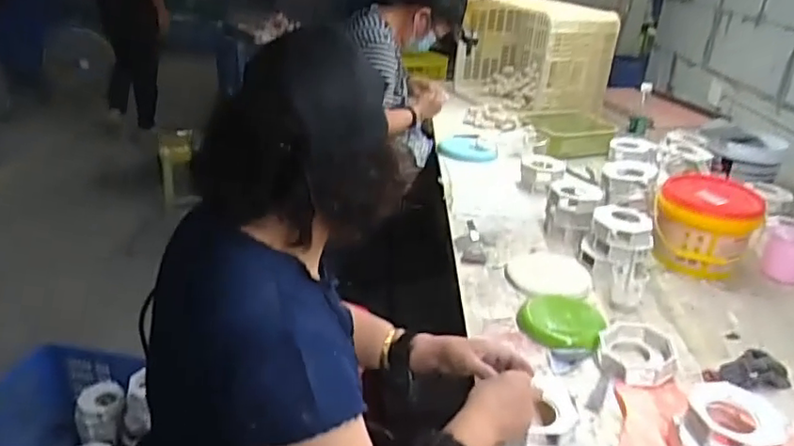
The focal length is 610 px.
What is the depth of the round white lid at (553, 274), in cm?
124.7
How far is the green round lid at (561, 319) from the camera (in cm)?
107.0
